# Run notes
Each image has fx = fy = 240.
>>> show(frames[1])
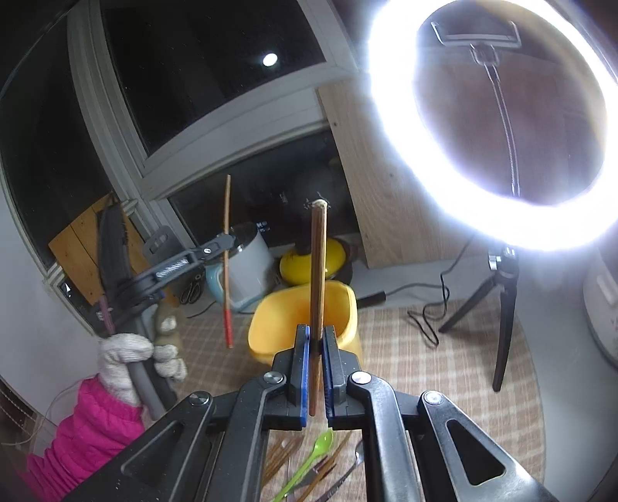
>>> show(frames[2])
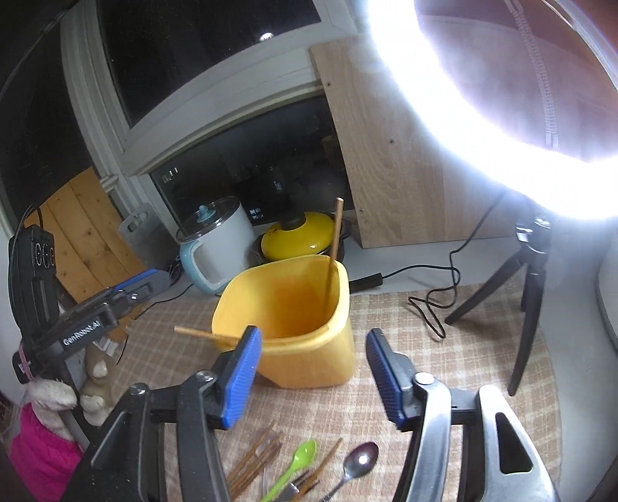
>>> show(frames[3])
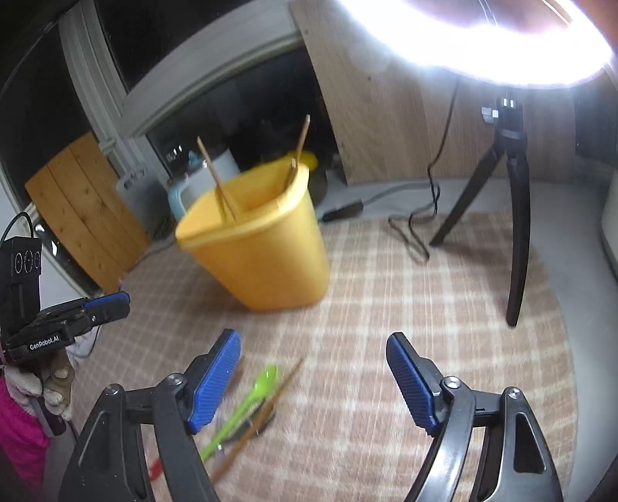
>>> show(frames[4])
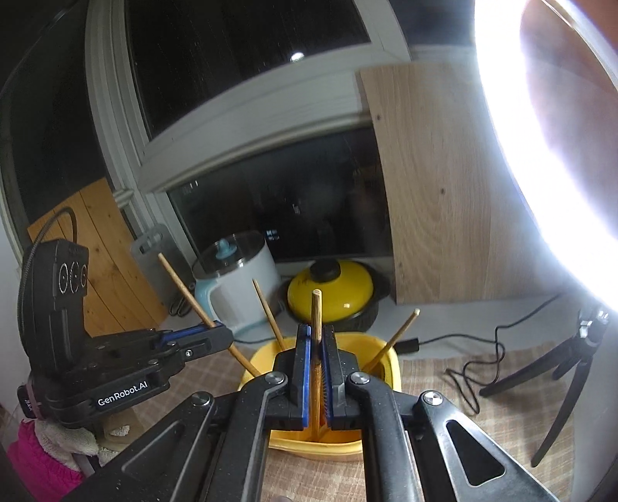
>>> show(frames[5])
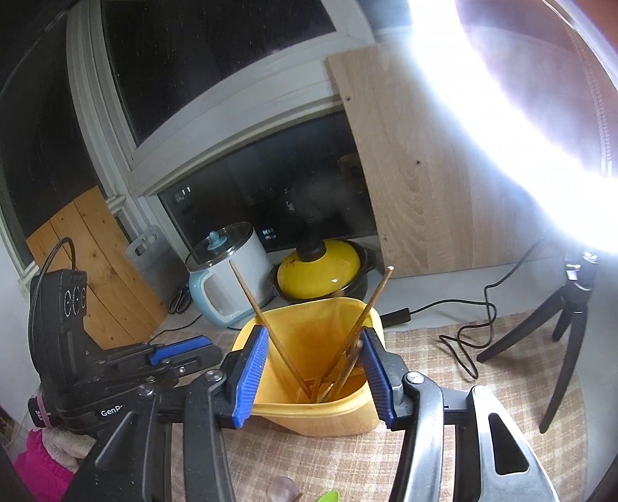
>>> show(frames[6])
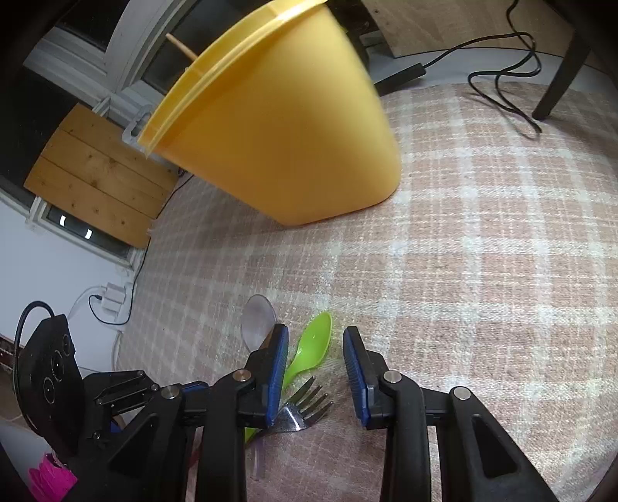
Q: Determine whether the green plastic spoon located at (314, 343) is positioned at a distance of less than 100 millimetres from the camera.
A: Nope.
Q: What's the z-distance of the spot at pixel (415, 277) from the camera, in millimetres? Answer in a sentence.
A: It's roughly 131 millimetres from the lens.
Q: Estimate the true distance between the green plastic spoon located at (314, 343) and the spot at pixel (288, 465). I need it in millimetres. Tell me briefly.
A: Approximately 97 millimetres.
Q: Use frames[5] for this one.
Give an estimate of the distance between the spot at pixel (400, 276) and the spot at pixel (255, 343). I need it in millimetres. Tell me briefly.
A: Straight line: 383 millimetres.
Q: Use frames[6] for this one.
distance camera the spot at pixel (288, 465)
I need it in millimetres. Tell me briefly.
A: Around 126 millimetres.
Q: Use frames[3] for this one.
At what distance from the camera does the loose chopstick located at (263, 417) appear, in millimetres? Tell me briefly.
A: Roughly 190 millimetres.
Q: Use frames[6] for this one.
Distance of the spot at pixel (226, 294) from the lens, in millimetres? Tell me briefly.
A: Estimated at 228 millimetres.
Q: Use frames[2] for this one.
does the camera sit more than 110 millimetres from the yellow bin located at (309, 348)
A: Yep.
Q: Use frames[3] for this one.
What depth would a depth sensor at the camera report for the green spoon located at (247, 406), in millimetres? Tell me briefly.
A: 211 millimetres or so.
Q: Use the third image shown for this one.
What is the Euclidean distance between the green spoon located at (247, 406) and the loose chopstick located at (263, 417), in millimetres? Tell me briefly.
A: Estimated: 30 millimetres.
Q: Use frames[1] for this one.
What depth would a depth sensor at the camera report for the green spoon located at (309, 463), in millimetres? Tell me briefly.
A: Roughly 253 millimetres from the viewpoint.
